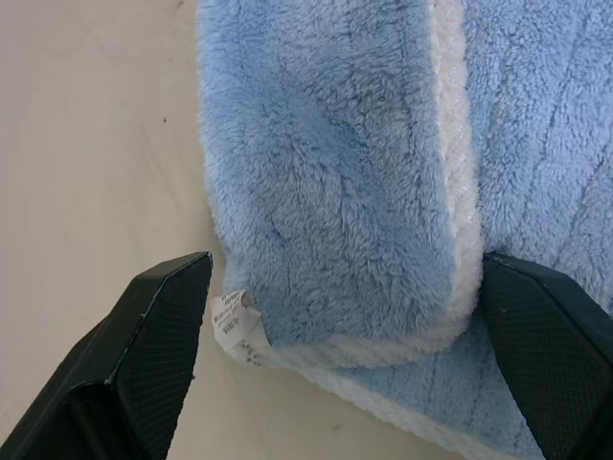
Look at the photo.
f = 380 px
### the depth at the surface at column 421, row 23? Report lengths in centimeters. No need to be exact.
Around 8 cm.

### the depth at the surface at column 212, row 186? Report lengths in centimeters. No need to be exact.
Around 10 cm.

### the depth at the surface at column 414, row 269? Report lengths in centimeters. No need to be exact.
Around 8 cm.

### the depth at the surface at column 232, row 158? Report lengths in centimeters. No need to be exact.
Around 10 cm.

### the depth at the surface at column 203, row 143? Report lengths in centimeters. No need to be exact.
Around 11 cm.

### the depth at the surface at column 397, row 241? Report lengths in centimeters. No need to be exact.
Around 9 cm.

